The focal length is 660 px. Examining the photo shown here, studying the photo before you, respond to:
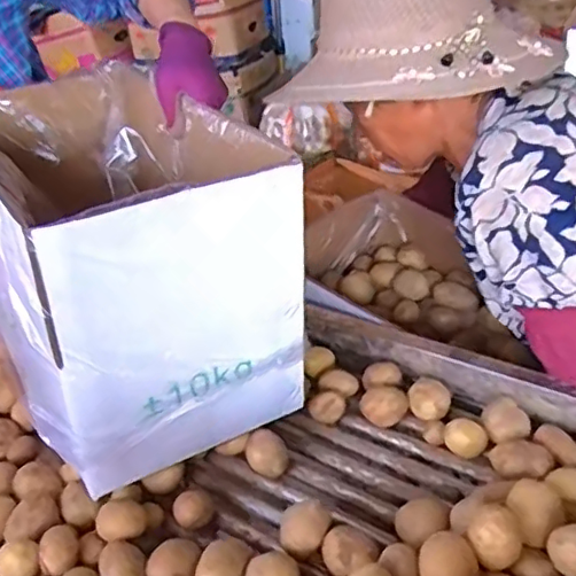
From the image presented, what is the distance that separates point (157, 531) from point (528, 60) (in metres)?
0.596

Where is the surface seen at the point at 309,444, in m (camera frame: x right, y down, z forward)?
(0.023, 0.173, 0.737)

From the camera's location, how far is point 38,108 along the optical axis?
2.831ft

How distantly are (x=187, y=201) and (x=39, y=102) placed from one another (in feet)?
1.477

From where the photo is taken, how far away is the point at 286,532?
2.006 feet

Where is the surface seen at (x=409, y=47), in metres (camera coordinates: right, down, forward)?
(0.128, -0.256, 0.712)

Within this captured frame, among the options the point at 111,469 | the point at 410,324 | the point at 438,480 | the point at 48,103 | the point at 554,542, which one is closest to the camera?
the point at 554,542

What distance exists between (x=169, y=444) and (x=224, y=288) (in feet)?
0.542

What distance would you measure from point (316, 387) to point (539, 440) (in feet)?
0.824

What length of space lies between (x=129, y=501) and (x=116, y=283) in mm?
246

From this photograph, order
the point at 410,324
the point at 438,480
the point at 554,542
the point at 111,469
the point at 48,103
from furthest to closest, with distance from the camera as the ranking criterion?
the point at 410,324 → the point at 48,103 → the point at 438,480 → the point at 111,469 → the point at 554,542

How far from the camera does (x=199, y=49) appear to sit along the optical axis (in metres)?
0.759

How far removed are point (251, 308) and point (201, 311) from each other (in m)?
0.050

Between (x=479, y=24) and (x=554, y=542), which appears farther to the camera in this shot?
(x=479, y=24)

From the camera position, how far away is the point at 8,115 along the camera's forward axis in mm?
852

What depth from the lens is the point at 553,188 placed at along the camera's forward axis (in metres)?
0.646

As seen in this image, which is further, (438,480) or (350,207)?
(350,207)

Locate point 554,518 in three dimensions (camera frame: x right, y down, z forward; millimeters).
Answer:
(223, 193, 571)

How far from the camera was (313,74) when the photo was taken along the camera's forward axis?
0.795m

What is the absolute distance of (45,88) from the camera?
0.866 m

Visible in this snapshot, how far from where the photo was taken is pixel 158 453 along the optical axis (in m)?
0.642

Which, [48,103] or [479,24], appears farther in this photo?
[48,103]

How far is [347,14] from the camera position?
0.764m
